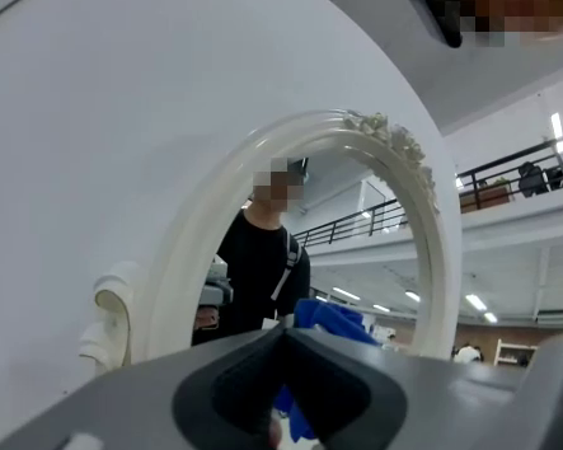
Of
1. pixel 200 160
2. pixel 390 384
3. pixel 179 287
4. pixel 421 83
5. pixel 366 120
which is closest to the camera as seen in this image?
pixel 390 384

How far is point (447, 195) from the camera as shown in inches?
21.07

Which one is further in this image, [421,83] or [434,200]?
[421,83]

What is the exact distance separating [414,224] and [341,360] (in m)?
0.431

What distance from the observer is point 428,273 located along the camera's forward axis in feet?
1.196

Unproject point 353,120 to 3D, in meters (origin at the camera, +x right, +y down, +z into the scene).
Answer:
(0.116, -0.169, 0.278)

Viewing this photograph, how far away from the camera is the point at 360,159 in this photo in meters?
0.354

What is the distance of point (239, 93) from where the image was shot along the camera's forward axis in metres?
0.226

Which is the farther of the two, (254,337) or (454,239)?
(454,239)

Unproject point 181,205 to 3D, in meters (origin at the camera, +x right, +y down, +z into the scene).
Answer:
(-0.093, -0.019, 0.166)

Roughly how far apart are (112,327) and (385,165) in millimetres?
472

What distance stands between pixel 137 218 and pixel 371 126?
0.358m

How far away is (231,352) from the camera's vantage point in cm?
7.3

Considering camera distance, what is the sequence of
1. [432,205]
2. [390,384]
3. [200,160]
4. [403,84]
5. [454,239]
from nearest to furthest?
[390,384], [200,160], [432,205], [454,239], [403,84]

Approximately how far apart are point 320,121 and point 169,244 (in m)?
0.244

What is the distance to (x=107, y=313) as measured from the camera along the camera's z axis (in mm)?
118

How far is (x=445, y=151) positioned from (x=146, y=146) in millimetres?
1007

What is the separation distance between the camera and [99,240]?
0.134m

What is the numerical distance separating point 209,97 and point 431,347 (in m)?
0.593

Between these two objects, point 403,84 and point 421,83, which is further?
point 421,83

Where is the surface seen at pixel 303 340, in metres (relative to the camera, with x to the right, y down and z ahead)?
(0.012, 0.060, 0.090)

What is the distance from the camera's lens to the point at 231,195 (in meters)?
0.177

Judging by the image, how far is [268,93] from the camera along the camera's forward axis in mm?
245
